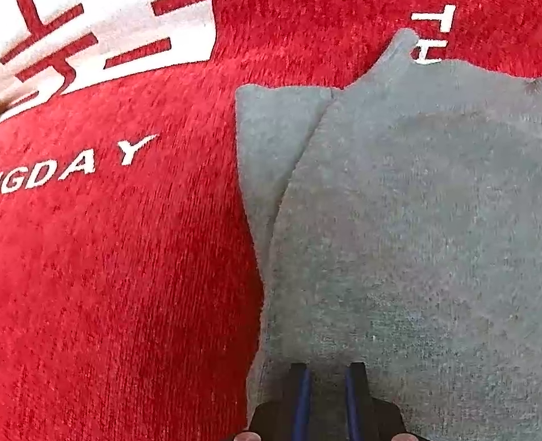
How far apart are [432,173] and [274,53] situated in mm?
188

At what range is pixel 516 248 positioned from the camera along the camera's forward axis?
0.117 metres

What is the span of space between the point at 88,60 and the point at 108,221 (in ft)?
0.757

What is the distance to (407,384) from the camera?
0.328 ft

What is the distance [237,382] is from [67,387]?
8.4 cm

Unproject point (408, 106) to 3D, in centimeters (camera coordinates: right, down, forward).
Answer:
(7.4, -6.6, 17.9)

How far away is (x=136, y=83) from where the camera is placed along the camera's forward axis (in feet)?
0.899

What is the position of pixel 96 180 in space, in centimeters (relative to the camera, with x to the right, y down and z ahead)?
(-11.0, -2.9, 20.2)

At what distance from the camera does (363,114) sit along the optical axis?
173 millimetres

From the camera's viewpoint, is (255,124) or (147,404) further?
(255,124)

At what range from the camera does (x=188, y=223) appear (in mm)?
176

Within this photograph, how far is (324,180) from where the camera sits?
0.147 m

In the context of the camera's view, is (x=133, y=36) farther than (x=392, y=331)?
Yes

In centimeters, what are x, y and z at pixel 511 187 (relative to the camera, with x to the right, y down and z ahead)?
(10.7, -2.0, 13.3)

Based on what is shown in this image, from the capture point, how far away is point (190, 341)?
140 millimetres

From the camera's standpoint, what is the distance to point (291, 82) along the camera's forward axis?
259 mm

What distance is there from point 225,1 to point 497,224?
264 mm

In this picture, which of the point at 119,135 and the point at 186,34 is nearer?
the point at 119,135

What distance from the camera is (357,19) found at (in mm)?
250

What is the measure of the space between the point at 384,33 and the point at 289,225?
0.206 m

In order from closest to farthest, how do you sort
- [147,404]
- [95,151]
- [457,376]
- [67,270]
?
[457,376] → [147,404] → [67,270] → [95,151]

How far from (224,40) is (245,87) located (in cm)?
11.4

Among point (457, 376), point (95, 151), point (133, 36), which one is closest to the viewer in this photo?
point (457, 376)
